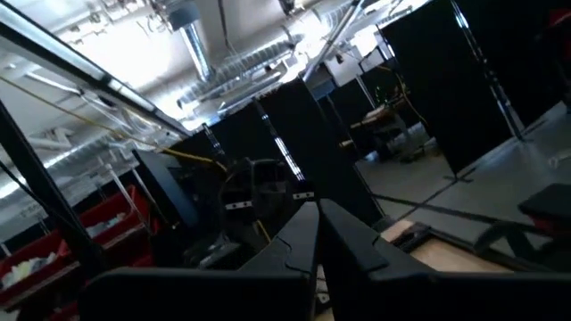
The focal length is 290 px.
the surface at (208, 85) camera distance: 426.1 cm
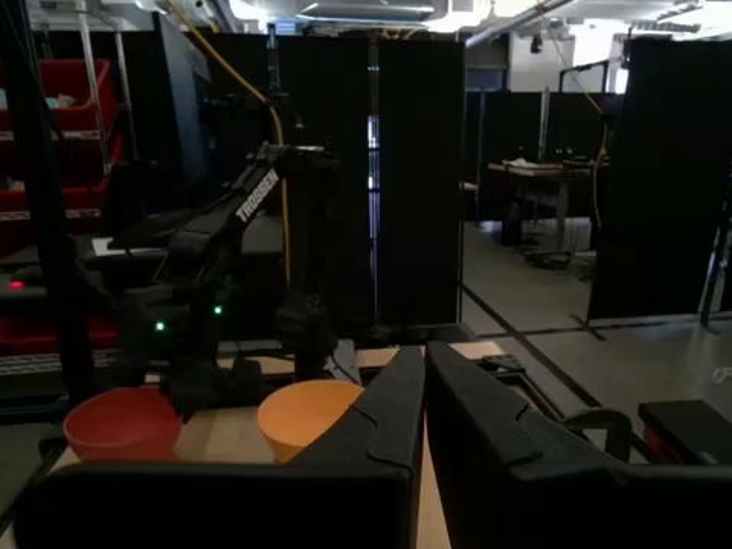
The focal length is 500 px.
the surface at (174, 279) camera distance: 58.6 cm
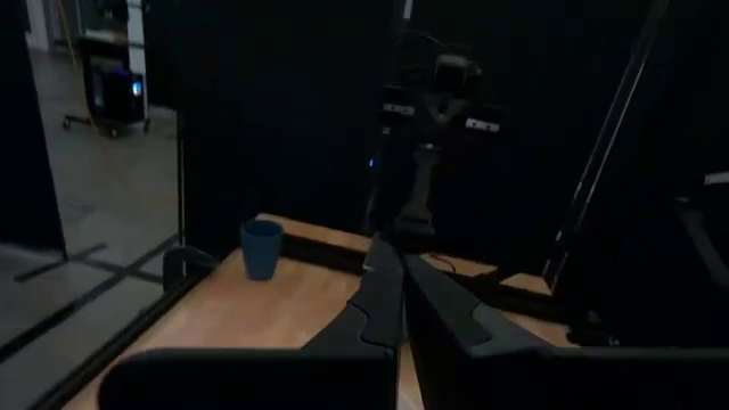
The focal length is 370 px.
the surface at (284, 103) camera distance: 106.5 cm
